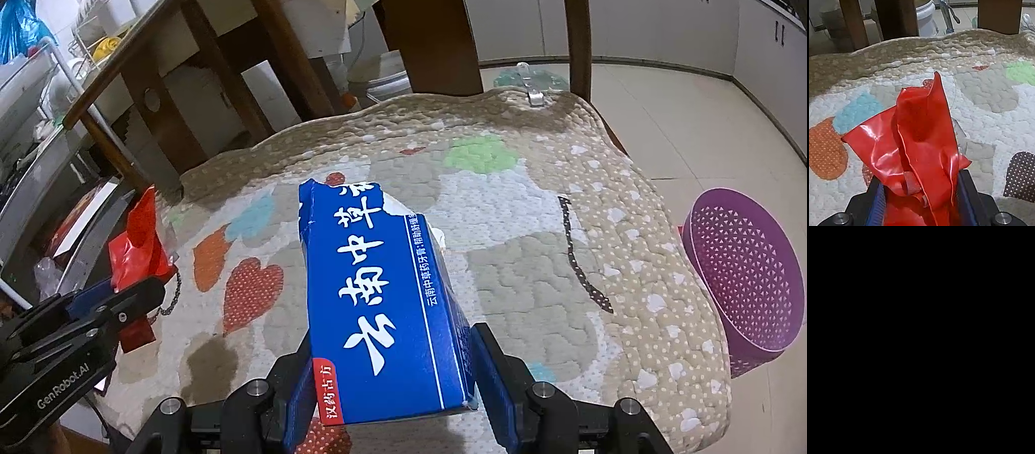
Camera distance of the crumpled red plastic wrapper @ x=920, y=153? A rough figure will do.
Estimated at 11 cm.

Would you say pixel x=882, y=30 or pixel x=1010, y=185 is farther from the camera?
pixel x=882, y=30

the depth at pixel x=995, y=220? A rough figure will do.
It's roughly 7 cm from the lens.

